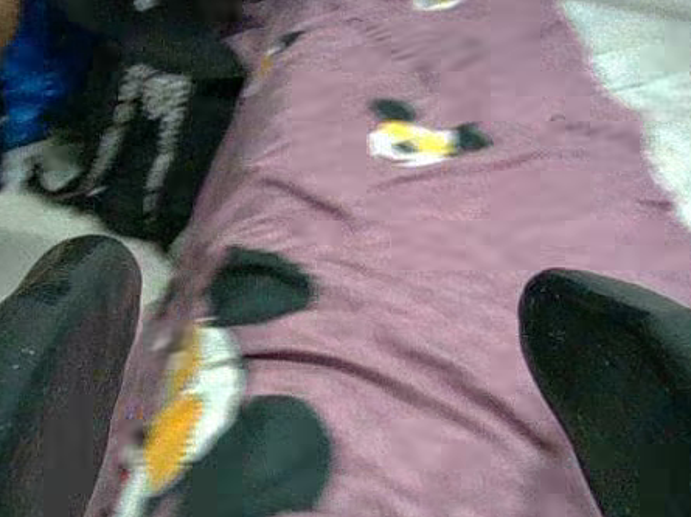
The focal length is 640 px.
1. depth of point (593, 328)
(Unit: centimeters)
~8.6 centimeters
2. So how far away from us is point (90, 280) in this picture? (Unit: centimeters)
~8.2 centimeters
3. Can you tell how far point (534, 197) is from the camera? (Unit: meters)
~0.615 meters
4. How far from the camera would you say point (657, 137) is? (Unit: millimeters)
~831 millimeters
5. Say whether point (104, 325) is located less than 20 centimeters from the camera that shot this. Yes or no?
yes
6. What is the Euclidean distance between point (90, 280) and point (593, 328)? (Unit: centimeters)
~6.7 centimeters
